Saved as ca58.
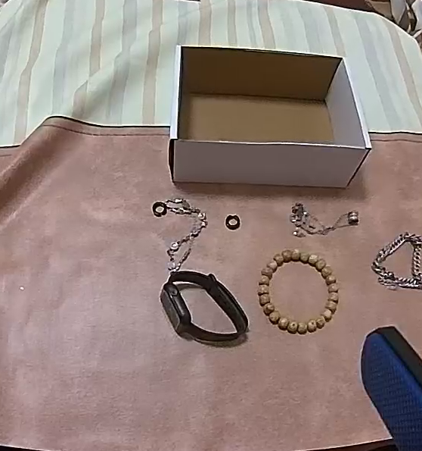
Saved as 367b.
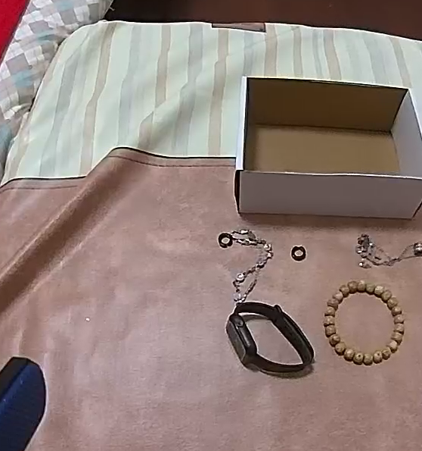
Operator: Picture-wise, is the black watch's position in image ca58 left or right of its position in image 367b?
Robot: left
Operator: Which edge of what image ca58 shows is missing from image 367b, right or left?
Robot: right
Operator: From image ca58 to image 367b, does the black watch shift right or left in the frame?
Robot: right
